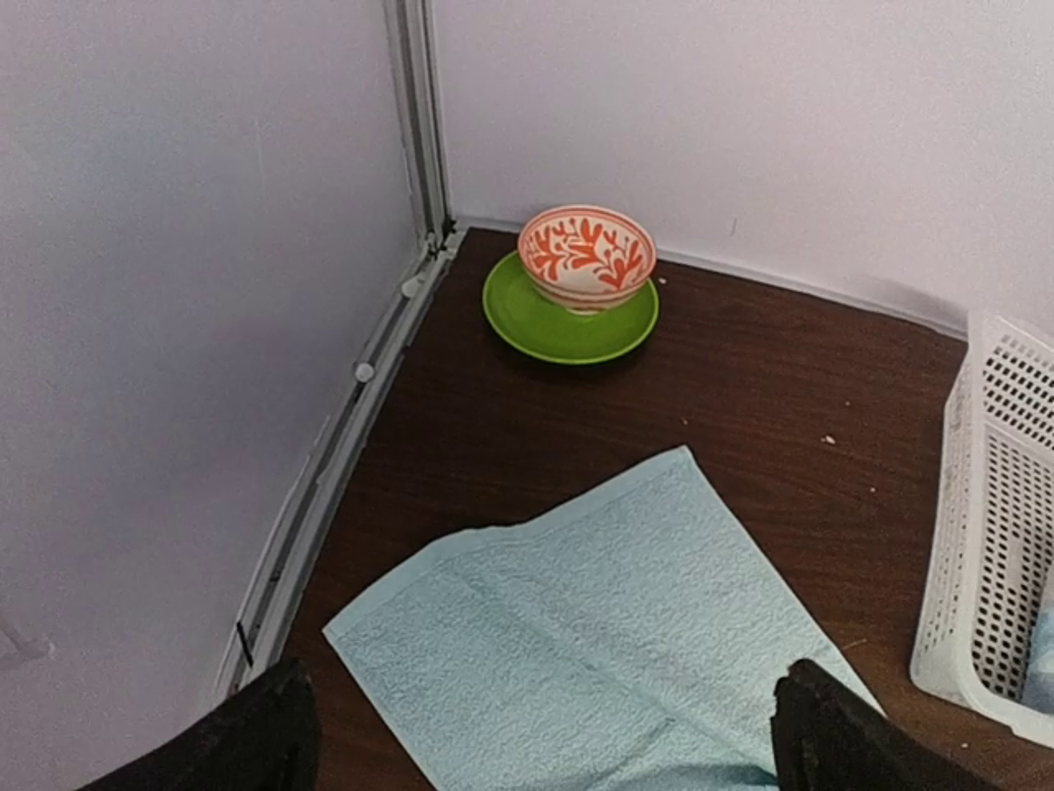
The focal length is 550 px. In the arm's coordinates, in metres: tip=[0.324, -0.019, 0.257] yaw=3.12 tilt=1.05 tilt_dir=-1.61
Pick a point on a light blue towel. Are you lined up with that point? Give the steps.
Light blue towel: pixel (601, 643)
Going straight down, the gripper lands at: (532, 740)
Gap right in the picture ~ 0.041 m
Gap up in the picture ~ 0.058 m
Picture right, in the arm's axes = (cos(yaw), sin(yaw)) = (cos(3.12), sin(3.12)) = (-1.000, 0.022)
Picture up, in the arm's axes = (-sin(yaw), cos(yaw)) = (-0.022, -1.000)
Move = gap right * picture right + gap up * picture up = 0.041 * (-1.000, 0.022) + 0.058 * (-0.022, -1.000) = (-0.042, -0.057) m
New position = tip + move = (0.324, -0.019) + (-0.042, -0.057) = (0.282, -0.076) m
Length of the move = sqrt((-0.042)**2 + (-0.057)**2) = 0.071 m
Lined up (within 0.02 m)? 0.071 >= 0.02, so no
